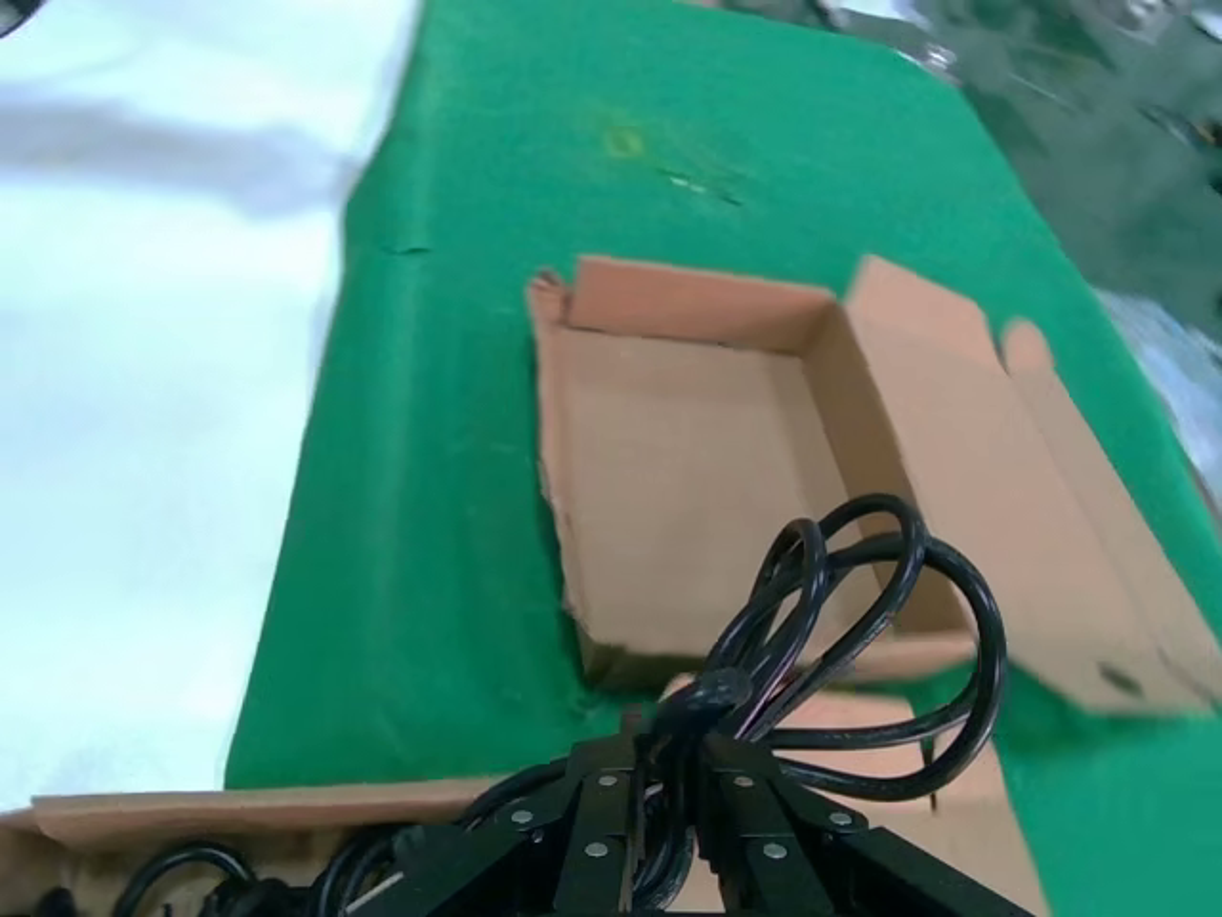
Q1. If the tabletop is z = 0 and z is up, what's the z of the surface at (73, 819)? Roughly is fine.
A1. 47 millimeters.

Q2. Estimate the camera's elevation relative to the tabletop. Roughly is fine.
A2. 345 millimeters.

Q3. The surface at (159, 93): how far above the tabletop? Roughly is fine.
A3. 0 millimeters.

